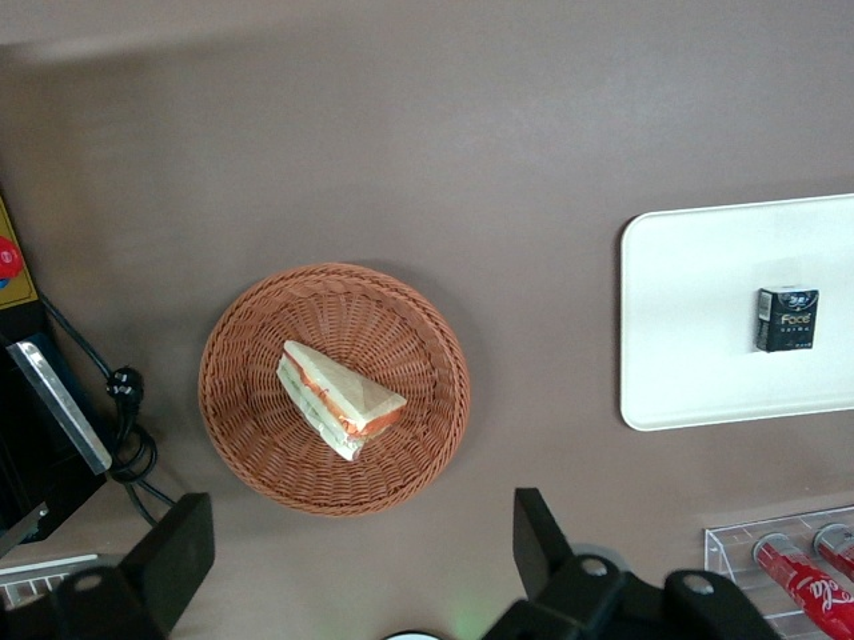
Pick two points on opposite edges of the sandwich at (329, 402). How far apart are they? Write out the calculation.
True size ≈ 6.9 cm
Opposite edges: (316, 428), (347, 370)
Apparent size = sqrt((347 - 316)^2 + (428 - 370)^2) = 66 px
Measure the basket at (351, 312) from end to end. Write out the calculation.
True size ≈ 28.9 cm
Opposite edges: (199, 389), (469, 389)
Apparent size = 469 - 199 = 270 px
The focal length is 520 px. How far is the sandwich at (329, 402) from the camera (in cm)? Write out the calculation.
Distance = focal length * true size / apparent size = 520 * 6.9 / 66 = 54.4 cm
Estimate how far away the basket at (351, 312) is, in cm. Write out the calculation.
Distance = focal length * true size / apparent size = 520 * 28.9 / 270 = 55.7 cm
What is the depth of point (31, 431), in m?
0.522
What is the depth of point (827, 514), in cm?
68.7
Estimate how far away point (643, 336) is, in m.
0.615
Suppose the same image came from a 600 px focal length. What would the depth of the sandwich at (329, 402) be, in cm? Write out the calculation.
Distance = focal length * true size / apparent size = 600 * 6.9 / 66 = 62.7 cm
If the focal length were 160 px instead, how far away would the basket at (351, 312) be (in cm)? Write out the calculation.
Distance = focal length * true size / apparent size = 160 * 28.9 / 270 = 17.1 cm
